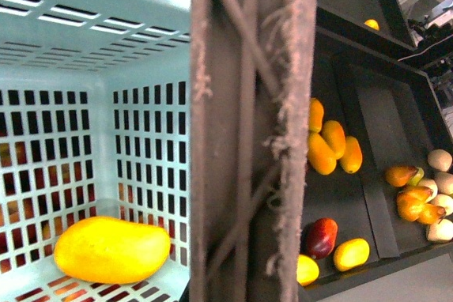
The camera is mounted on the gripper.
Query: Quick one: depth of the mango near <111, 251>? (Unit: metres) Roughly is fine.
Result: Approximately 0.29 metres.
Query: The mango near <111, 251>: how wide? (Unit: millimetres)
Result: Approximately 62 millimetres.
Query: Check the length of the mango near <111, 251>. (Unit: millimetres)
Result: I'd say 107 millimetres.
